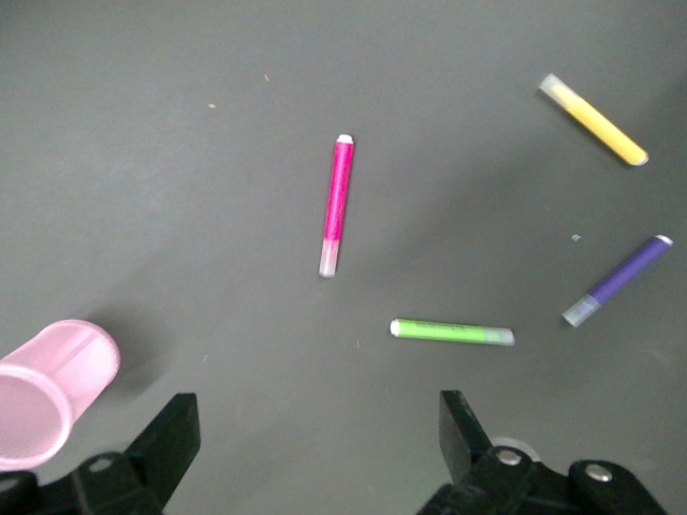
Find the gripper displacement, left-right and up-down in the camera view, that aligns it with the pink marker at pixel (345,144). Report lengths in inches. Count right and up as positive.
[0.3, 5.9]

How far should the hand move laterally to line up with the pink cup, in inches? Use signs: + is right.
-8.8

hmm, the green marker at pixel (404,327)... left of my hand or right?
right

How far does the arm still need to advance before the fingertips are even with the pink cup, in inches?
6.5

What forward distance along the gripper's pointing direction separates the fingertips from the green marker at pixel (404,327), in inches?
10.3

How far away from the viewer does the pink marker at pixel (345,144) sit, in inches?
15.0

